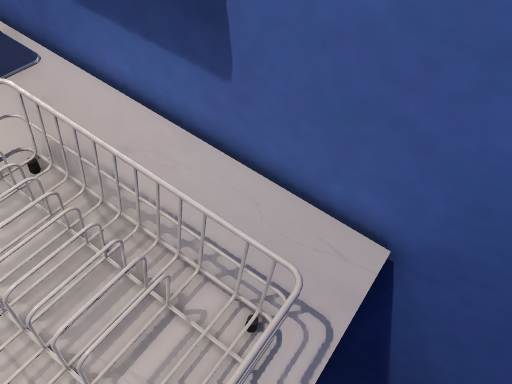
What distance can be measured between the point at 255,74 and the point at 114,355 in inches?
13.64

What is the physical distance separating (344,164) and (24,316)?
15.33 inches

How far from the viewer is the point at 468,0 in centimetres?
33.5

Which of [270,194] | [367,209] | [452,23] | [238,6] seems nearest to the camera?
[452,23]

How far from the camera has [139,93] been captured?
0.677 metres

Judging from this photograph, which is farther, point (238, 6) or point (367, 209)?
point (367, 209)

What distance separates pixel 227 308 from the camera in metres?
0.466

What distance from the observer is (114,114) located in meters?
0.647

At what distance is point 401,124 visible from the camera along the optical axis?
0.436 meters

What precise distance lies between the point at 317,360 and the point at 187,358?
13.4 cm

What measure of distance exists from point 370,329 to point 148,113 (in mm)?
499

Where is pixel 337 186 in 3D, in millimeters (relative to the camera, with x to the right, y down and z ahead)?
(105, -7, 544)

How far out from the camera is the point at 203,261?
50.1cm

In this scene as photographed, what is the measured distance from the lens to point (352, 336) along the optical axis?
745 mm

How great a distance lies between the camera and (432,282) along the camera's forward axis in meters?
0.548

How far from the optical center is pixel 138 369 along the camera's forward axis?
0.415 metres

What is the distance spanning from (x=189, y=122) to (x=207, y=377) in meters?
0.379

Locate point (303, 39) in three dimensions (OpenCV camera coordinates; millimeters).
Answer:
(50, -159, 443)

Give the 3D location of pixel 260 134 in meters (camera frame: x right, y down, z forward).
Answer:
(0.006, -0.077, 0.569)

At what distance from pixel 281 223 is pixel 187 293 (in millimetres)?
152

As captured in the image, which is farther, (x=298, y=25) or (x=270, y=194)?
(x=270, y=194)

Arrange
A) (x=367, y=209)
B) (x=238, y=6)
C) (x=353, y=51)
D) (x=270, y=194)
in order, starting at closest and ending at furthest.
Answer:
(x=353, y=51), (x=238, y=6), (x=367, y=209), (x=270, y=194)

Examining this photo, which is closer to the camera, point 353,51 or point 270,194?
point 353,51
